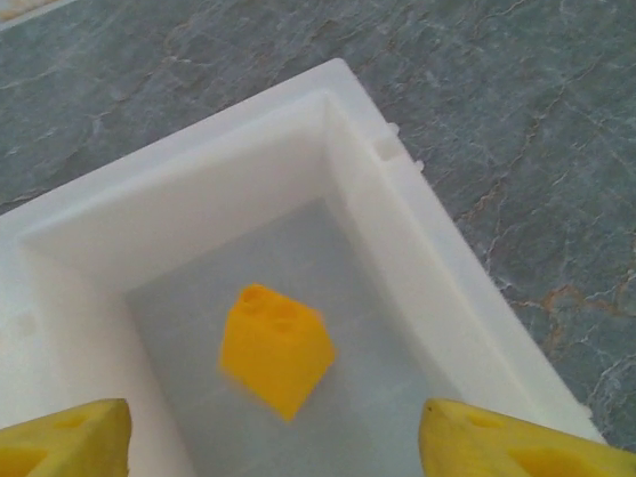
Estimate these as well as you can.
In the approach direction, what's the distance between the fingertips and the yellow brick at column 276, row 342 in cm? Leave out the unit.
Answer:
5.5
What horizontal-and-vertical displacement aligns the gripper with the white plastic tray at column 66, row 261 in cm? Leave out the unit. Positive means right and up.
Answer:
[-6.7, 0.8]
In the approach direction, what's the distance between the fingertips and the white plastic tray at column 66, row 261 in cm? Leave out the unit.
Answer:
5.8
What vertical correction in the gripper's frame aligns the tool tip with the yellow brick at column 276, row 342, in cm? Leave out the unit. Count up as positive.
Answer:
-2.2
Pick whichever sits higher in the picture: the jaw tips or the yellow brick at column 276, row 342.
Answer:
the yellow brick at column 276, row 342
